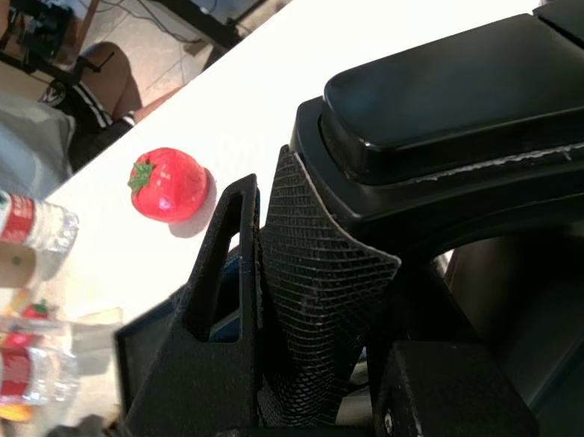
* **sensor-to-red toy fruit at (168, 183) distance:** 45.3 cm
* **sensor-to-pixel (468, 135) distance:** 8.0 cm
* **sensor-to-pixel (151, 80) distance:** 204.5 cm
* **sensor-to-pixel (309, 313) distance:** 9.6 cm
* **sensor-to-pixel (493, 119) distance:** 8.0 cm
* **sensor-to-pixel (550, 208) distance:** 8.2 cm
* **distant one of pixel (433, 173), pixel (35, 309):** Pixel (35, 309)
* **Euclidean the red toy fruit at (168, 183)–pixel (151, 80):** 175.9 cm
